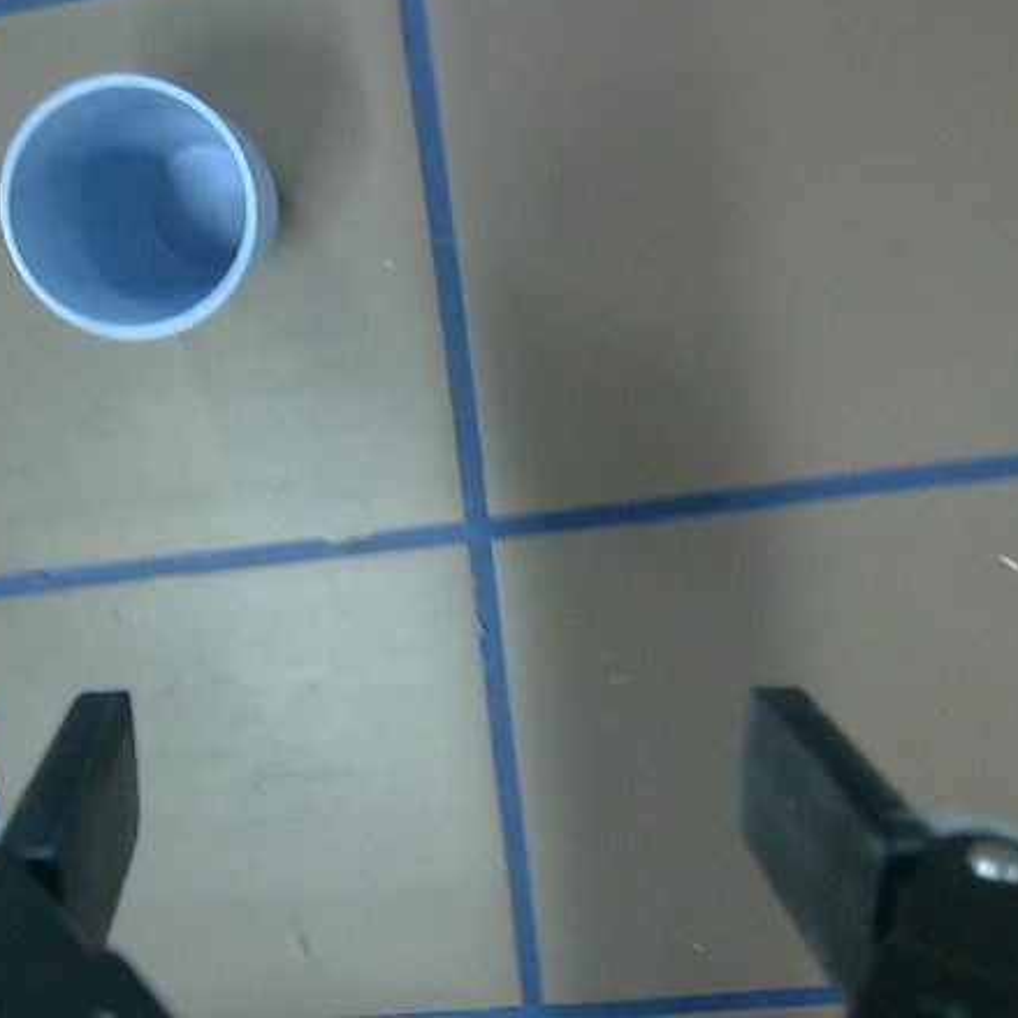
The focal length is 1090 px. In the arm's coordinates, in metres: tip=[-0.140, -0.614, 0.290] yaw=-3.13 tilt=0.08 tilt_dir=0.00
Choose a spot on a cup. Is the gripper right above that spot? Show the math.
Cup: at (137, 200)
Spot straight below the gripper: (460, 409)
Gap right in the picture ≈ -0.122 m
Gap up in the picture ≈ 0.083 m
Picture right, in the arm's axes = (cos(yaw), sin(yaw)) = (cos(-3.13), sin(-3.13)) = (-1.000, -0.012)
Picture up, in the arm's axes = (-sin(yaw), cos(yaw)) = (0.012, -1.000)
Move = gap right × picture right + gap up × picture up = -0.122 × (-1.000, -0.012) + 0.083 × (0.012, -1.000) = (0.123, -0.082) m
New position = tip + move = (-0.140, -0.614) + (0.123, -0.082) = (-0.017, -0.696) m
Length of the move = √(0.123² + (-0.082)²) = 0.148 m
Lined up (within 0.02 m)? 0.148 ≥ 0.02, so no
